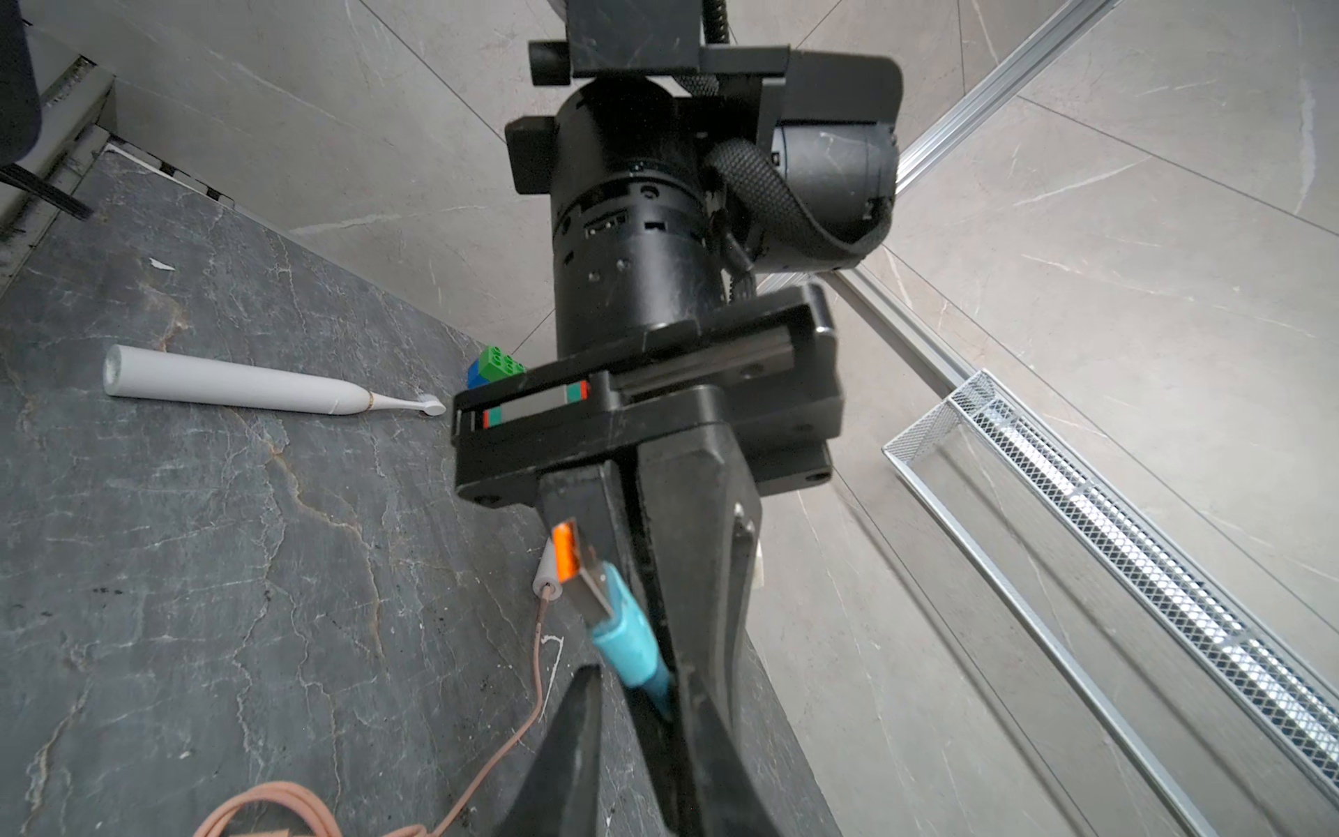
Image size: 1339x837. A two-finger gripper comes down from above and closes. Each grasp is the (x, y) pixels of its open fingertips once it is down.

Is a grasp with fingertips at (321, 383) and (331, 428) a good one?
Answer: Yes

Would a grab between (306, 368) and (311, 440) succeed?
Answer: Yes

